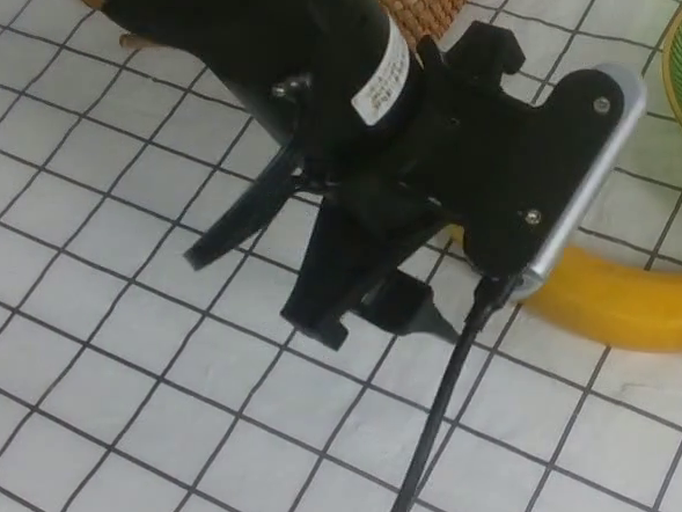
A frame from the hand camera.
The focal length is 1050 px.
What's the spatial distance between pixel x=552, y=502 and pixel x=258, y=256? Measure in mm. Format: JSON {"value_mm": 202}
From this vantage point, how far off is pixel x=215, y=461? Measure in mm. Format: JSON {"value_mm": 495}
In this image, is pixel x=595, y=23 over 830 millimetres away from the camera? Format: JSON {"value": false}
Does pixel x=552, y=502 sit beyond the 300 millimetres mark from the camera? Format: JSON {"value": true}
